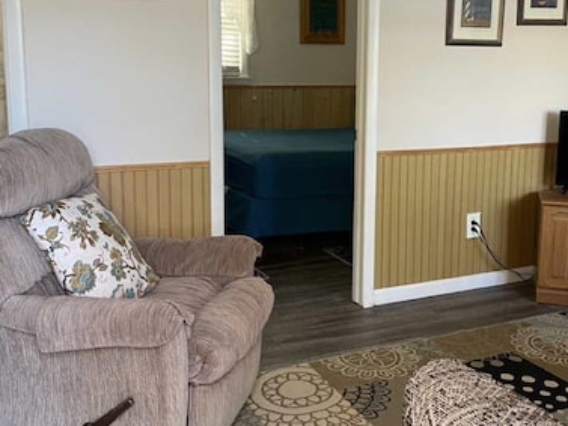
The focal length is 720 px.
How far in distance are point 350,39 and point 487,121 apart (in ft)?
10.9

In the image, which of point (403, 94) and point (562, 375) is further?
point (403, 94)

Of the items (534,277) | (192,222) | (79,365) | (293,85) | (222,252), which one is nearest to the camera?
(79,365)

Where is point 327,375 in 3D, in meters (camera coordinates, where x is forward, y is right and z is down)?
(3.14, 0.19, 0.70)

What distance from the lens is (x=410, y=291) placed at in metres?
4.11

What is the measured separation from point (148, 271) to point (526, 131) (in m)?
2.53

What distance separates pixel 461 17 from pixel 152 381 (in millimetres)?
2664

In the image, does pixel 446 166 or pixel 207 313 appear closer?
pixel 207 313

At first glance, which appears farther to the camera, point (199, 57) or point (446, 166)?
point (446, 166)

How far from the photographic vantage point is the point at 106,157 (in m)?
3.33

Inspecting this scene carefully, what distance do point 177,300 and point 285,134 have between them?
337 centimetres

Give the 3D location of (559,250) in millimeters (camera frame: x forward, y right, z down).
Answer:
(3950, 1563, 216)

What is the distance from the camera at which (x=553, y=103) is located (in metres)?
4.25

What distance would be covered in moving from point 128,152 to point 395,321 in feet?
5.28

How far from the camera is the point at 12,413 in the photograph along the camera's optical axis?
250cm

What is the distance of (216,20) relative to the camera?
3.41 m

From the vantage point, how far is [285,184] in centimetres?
483

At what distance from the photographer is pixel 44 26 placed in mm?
3125

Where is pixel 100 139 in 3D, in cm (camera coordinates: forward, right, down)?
(331, -82, -34)

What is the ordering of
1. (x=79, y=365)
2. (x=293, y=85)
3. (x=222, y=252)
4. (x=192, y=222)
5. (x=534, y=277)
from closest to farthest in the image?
1. (x=79, y=365)
2. (x=222, y=252)
3. (x=192, y=222)
4. (x=534, y=277)
5. (x=293, y=85)

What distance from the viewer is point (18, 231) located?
2497 millimetres

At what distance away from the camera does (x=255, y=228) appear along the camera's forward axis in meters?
4.90

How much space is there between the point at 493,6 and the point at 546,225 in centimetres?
129
